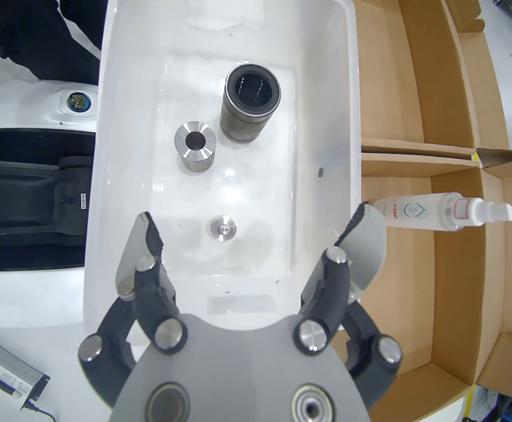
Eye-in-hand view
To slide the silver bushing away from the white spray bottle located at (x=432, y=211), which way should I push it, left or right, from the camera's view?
left
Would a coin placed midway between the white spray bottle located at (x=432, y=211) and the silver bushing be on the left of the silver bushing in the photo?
no
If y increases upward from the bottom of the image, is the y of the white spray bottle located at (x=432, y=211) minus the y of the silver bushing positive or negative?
negative
